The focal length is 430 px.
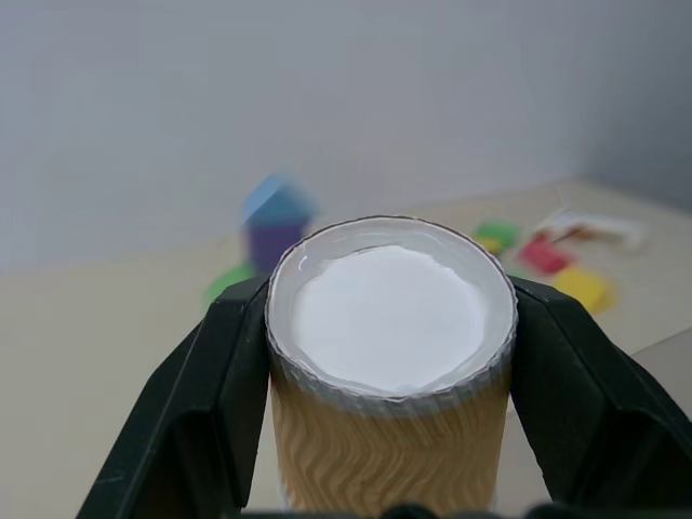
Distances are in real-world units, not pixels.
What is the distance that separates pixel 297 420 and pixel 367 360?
0.060 feet

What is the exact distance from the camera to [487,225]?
0.60 m

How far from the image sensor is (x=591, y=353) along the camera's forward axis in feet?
0.22

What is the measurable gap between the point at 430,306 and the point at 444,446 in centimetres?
2.7

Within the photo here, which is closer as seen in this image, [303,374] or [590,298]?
[303,374]

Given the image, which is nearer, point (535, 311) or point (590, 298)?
point (535, 311)

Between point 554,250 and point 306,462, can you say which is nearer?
point 306,462

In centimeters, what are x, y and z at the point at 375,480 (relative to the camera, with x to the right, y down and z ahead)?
(0.5, 4.1, 7.9)

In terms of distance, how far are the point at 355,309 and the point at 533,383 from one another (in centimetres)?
3.7

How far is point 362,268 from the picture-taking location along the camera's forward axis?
0.330ft

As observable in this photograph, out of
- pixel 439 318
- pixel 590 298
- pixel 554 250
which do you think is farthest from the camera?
pixel 554 250

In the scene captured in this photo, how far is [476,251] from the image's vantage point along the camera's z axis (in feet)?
0.33

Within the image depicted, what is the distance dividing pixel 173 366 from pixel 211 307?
0.02 metres

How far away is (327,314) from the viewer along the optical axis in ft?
0.29

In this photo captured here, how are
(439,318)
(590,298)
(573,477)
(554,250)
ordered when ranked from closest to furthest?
(573,477) < (439,318) < (590,298) < (554,250)

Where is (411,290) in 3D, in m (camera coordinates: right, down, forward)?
(0.014, 0.007, 0.095)

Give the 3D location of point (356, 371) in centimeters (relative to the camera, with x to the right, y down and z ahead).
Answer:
(0.2, 2.0, 7.7)

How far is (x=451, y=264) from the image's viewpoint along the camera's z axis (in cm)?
10.0

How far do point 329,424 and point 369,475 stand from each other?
1.2cm

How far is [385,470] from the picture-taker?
7.8 centimetres

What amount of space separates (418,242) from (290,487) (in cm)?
6.3

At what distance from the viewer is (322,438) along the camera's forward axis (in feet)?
0.26

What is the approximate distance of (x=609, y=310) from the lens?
0.41 metres
